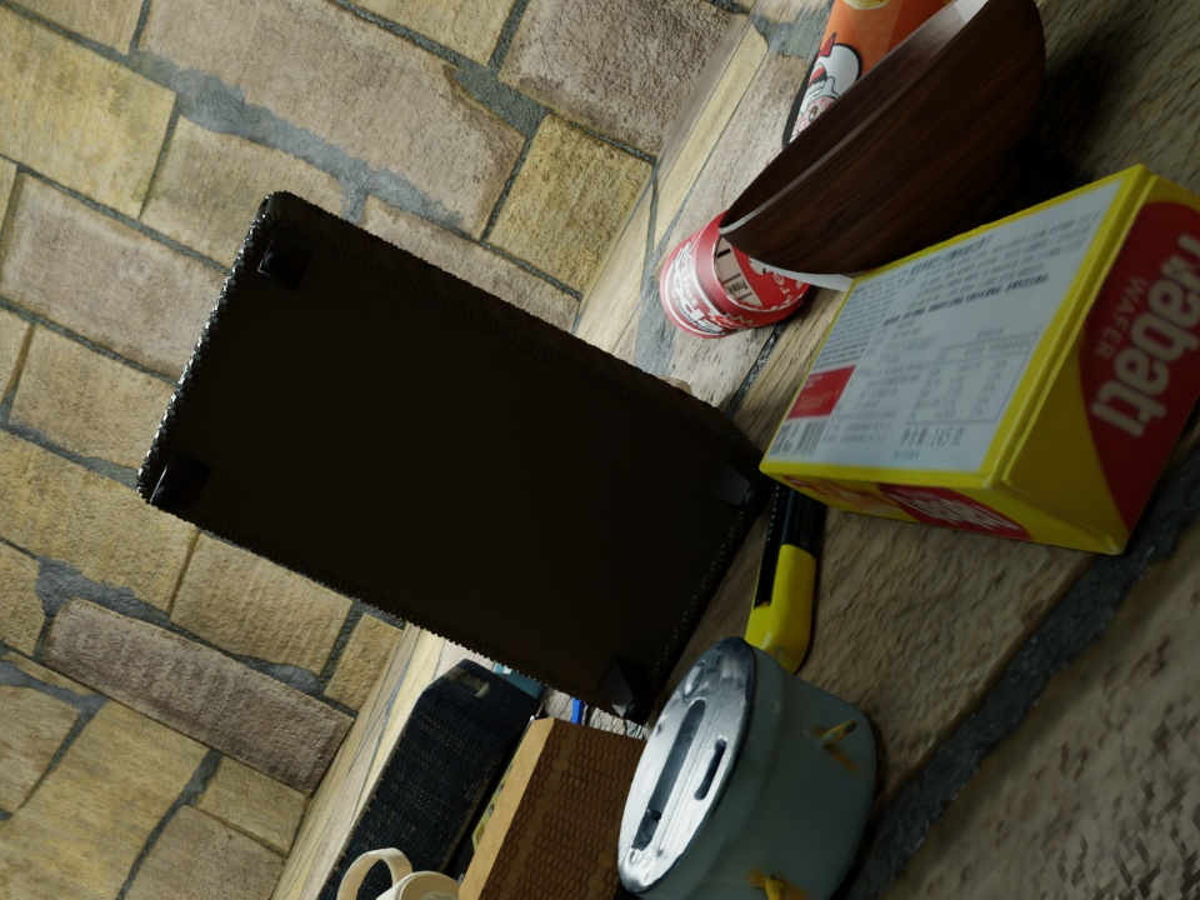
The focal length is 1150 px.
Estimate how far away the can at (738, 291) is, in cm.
74.6
